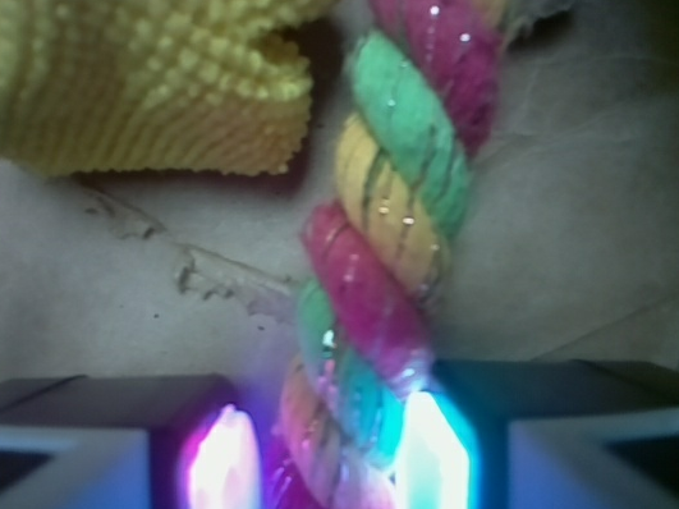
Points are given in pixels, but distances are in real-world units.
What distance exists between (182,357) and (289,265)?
0.02 meters

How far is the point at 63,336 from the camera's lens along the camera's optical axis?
61mm

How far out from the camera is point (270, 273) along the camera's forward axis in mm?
62

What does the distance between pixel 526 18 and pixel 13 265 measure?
0.09 metres

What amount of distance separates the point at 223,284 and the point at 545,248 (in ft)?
0.15

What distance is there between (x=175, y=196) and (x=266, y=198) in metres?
0.01

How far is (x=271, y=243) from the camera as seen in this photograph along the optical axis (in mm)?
62

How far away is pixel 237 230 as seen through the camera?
0.06 metres

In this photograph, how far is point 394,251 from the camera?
59mm

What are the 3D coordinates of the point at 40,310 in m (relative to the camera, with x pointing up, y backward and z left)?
(-0.009, -0.061, 0.047)

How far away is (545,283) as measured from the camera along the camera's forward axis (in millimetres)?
61

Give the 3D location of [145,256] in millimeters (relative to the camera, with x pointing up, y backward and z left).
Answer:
(0, -62, 29)

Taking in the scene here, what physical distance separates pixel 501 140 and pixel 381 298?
1.14 inches

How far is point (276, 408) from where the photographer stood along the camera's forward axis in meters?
0.06

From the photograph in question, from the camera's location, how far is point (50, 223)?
62 mm

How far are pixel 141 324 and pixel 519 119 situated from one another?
0.06m

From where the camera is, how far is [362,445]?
61mm

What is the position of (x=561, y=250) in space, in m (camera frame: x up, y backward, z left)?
(0.001, -0.061, -0.032)
